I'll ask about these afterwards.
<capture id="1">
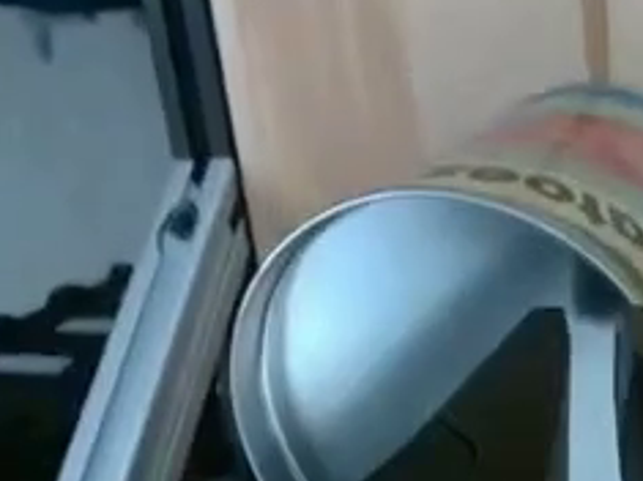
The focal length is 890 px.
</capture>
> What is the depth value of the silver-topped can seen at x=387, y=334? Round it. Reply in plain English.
The camera sees the silver-topped can seen at x=387, y=334 at a depth of 0.14 m.
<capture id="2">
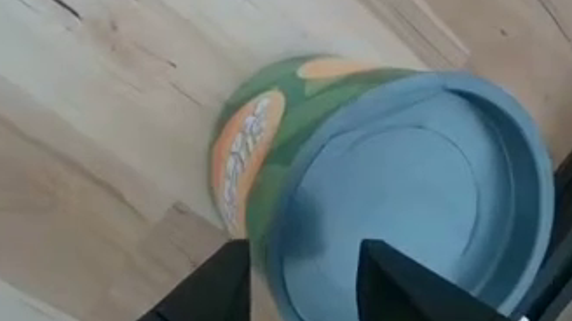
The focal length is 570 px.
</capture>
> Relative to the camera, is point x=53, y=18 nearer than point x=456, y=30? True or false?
true
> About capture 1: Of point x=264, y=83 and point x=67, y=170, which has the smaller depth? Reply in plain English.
Between point x=264, y=83 and point x=67, y=170, the one more in the foreground is point x=264, y=83.
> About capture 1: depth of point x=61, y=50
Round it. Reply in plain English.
The estimated depth of point x=61, y=50 from the camera is 1.02 m.
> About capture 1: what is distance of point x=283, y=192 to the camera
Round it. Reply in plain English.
Measured from the camera, point x=283, y=192 is 0.25 m away.
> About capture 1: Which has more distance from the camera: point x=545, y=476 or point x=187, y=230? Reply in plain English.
Of point x=187, y=230 and point x=545, y=476, the camera is farther from point x=187, y=230.
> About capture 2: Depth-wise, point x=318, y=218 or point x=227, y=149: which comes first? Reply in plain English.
Looking at point x=318, y=218 and point x=227, y=149, what sits nearer the lens is point x=318, y=218.
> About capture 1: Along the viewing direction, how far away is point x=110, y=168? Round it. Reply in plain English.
From where the picture was taken, point x=110, y=168 is about 1.04 m away.
